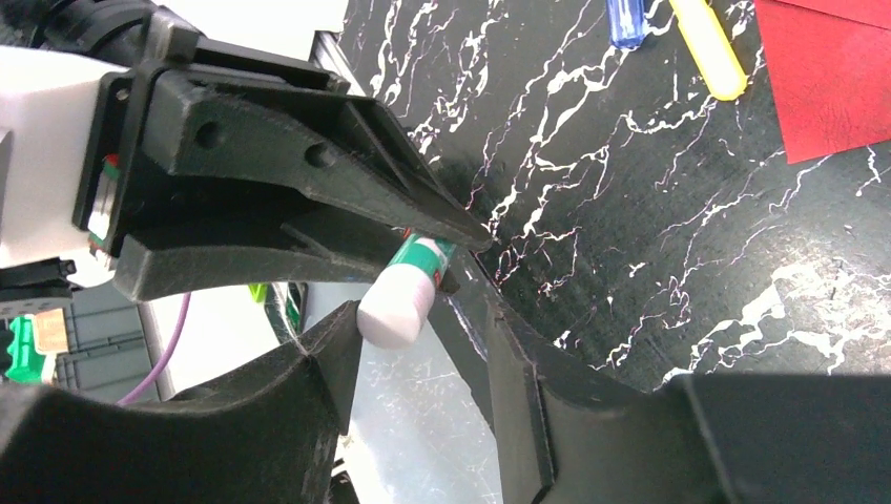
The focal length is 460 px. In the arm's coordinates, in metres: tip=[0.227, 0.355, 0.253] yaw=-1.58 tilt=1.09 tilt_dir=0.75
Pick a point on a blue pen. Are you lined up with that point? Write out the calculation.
Blue pen: at (624, 21)
Where the gripper would land if it went straight down: (719, 244)
Error right in the image ≈ -0.062 m
Error up in the image ≈ 0.145 m
Image right, in the arm's axes = (cos(yaw), sin(yaw)) = (cos(-1.58), sin(-1.58)) = (-0.009, -1.000)
Image up, in the arm's axes = (-sin(yaw), cos(yaw)) = (1.000, -0.009)
Move = error right * image right + error up * image up = -0.062 * (-0.009, -1.000) + 0.145 * (1.000, -0.009) = (0.146, 0.061) m
New position = tip + move = (0.227, 0.355) + (0.146, 0.061) = (0.373, 0.416) m
Distance to move = sqrt(0.146^2 + 0.061^2) = 0.158 m
Lined up (within 0.02 m)? 0.158 >= 0.02, so no
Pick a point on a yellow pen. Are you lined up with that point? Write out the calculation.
Yellow pen: at (709, 47)
Where the gripper would land if it went straight down: (719, 244)
Error right in the image ≈ -0.007 m
Error up in the image ≈ 0.117 m
Image right, in the arm's axes = (cos(yaw), sin(yaw)) = (cos(-1.58), sin(-1.58)) = (-0.009, -1.000)
Image up, in the arm's axes = (-sin(yaw), cos(yaw)) = (1.000, -0.009)
Move = error right * image right + error up * image up = -0.007 * (-0.009, -1.000) + 0.117 * (1.000, -0.009) = (0.117, 0.006) m
New position = tip + move = (0.227, 0.355) + (0.117, 0.006) = (0.344, 0.361) m
Distance to move = sqrt(0.117^2 + 0.006^2) = 0.117 m
Lined up (within 0.02 m)? 0.117 >= 0.02, so no
